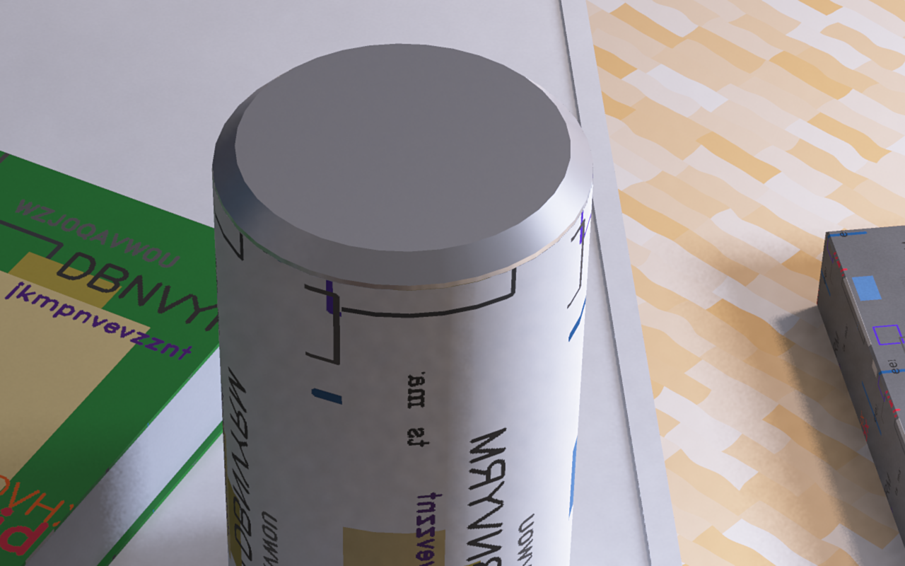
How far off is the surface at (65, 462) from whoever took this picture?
608 mm.
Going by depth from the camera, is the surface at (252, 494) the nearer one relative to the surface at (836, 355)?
Yes.
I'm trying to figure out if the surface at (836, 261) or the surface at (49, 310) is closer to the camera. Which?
The surface at (49, 310).
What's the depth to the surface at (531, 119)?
537 mm.
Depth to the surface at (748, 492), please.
955 mm.
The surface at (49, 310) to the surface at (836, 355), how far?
416 mm.
